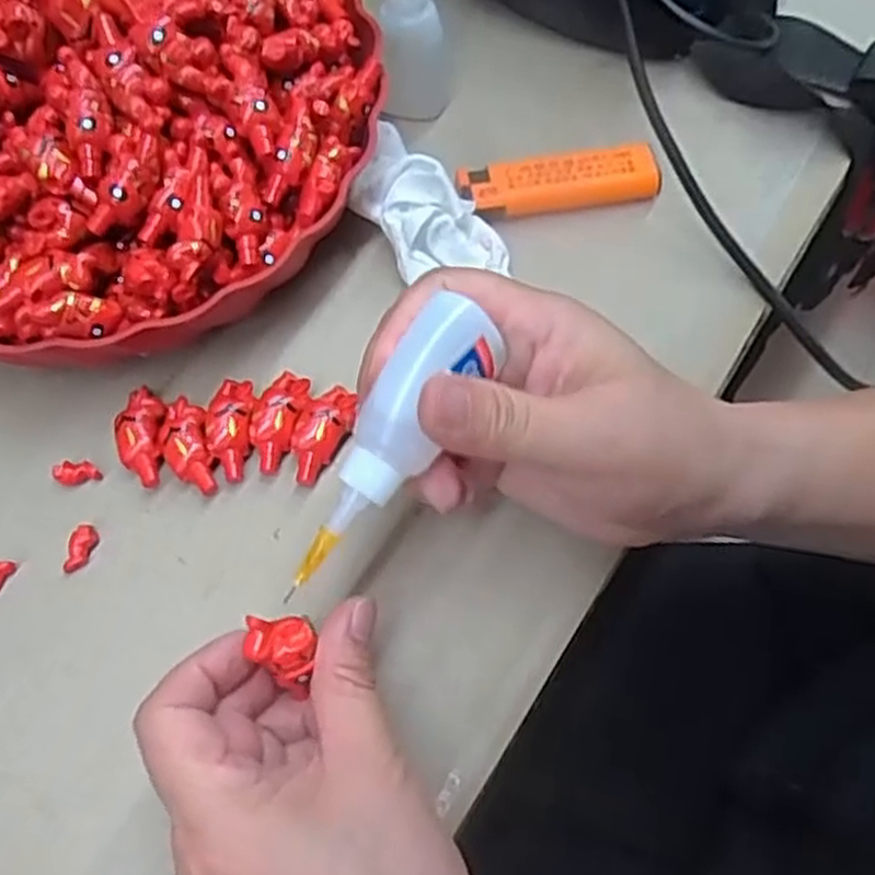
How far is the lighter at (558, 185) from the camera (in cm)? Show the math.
Edge pixels: (463, 195), (660, 169)
Real span ~ 8.3 cm
Apparent span = sqrt((660 - 463)**2 + (195 - 169)**2) = 199 px
Focal length ~ 840 px
Depth = focal length * real span / apparent span = 840 * 8.3 / 199 = 35.0 cm
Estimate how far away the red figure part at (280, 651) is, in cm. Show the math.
Edge pixels: (297, 615), (297, 696)
Real span ~ 2.4 cm
Apparent span = 696 - 615 = 81 px
Depth = focal length * real span / apparent span = 840 * 2.4 / 81 = 24.9 cm
